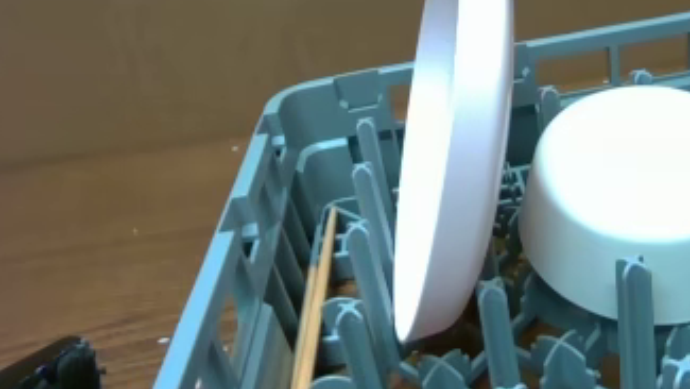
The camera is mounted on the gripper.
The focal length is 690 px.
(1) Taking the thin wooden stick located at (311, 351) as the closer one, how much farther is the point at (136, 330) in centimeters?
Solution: 10
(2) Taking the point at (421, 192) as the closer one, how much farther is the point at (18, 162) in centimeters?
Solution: 35
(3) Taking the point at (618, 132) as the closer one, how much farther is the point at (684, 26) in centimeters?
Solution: 10
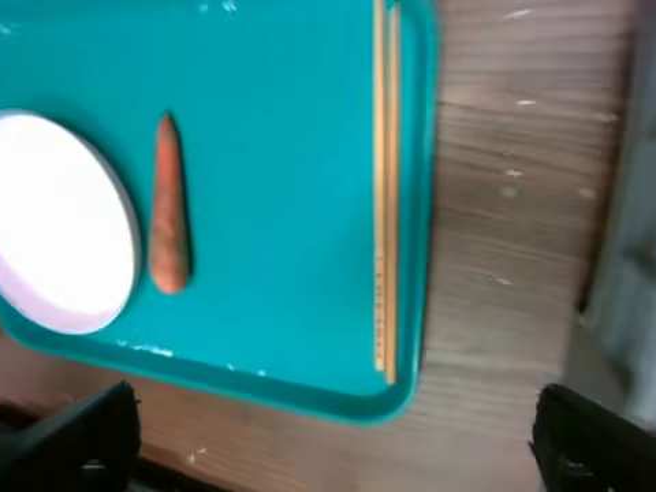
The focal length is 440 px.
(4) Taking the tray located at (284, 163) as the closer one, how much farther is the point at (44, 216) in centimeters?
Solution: 8
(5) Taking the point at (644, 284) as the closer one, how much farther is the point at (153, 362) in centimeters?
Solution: 20
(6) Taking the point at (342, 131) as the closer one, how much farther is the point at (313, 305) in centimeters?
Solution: 4
